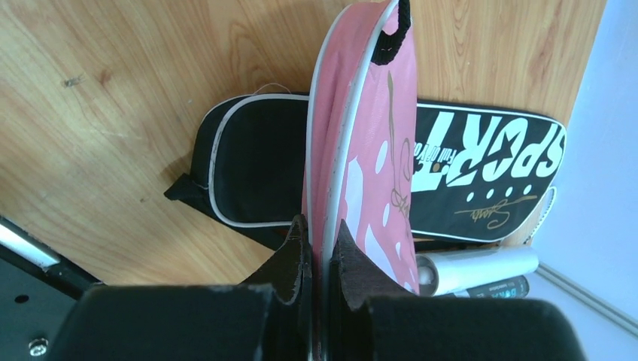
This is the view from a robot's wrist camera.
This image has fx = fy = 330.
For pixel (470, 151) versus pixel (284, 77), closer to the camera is pixel (284, 77).
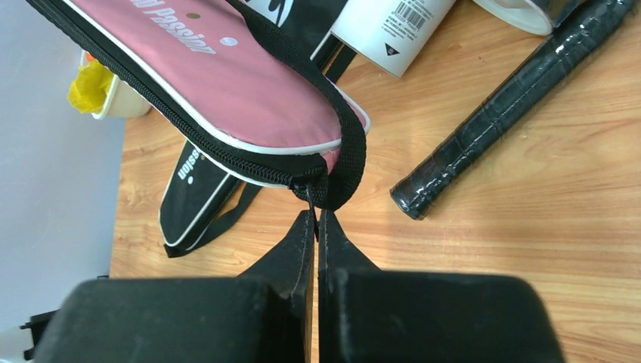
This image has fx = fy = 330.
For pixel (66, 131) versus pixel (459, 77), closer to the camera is pixel (459, 77).
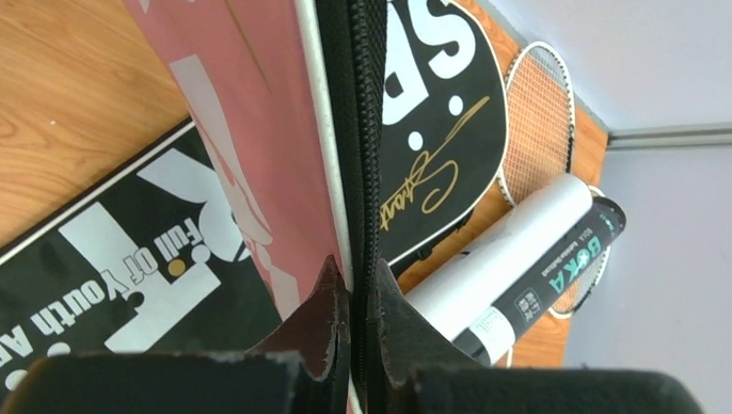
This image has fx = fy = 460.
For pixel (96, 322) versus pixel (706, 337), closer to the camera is pixel (96, 322).
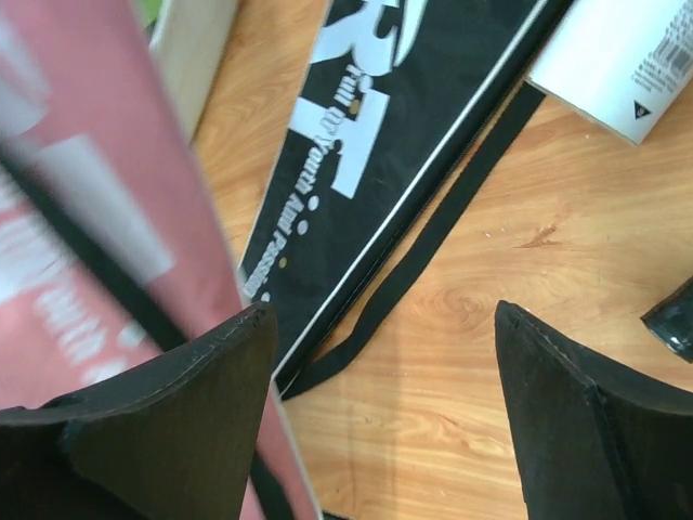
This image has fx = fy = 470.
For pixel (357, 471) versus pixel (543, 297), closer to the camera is pixel (543, 297).
